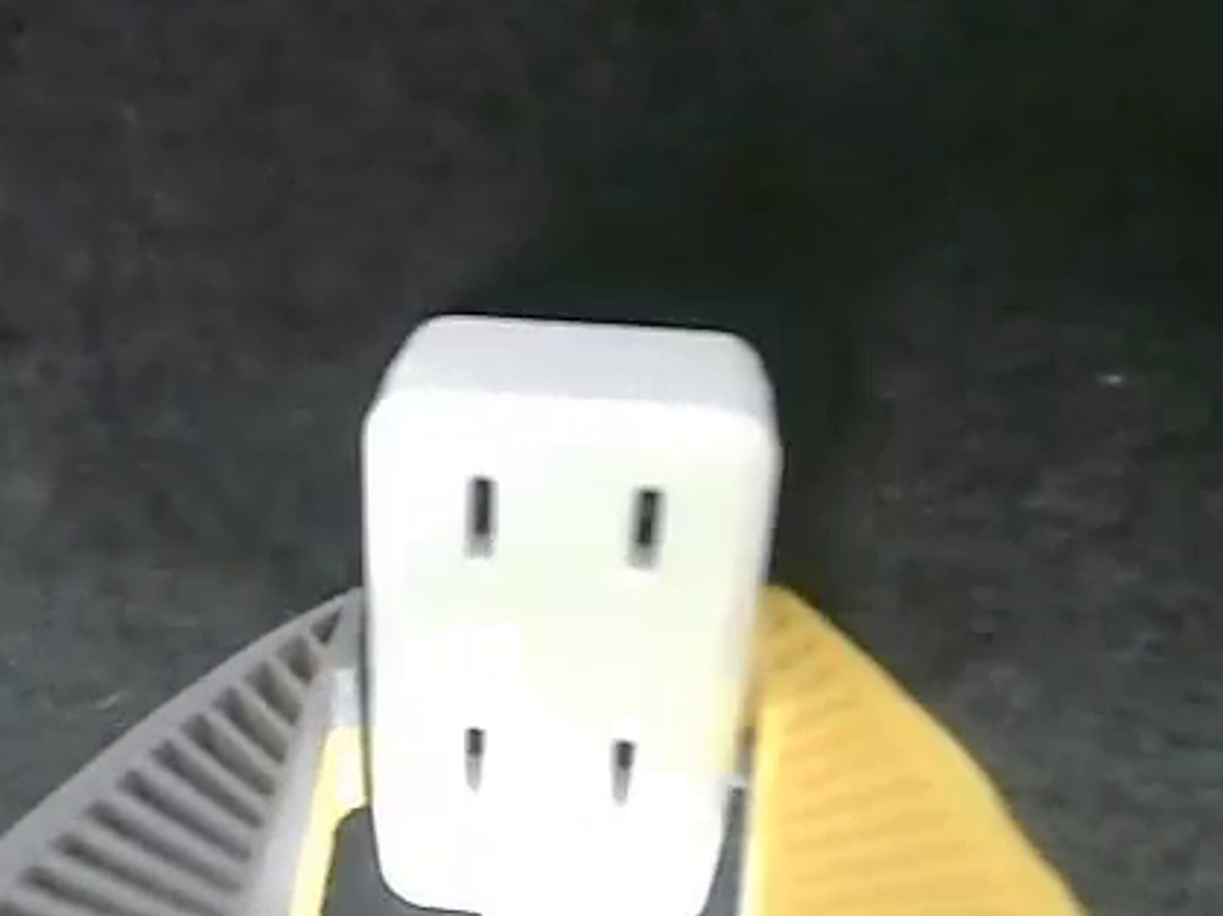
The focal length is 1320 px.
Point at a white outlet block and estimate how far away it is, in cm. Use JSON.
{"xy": [564, 535], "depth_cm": 10.2}
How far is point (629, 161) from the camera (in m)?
0.110
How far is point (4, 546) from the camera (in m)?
0.136
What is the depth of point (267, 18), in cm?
11.1
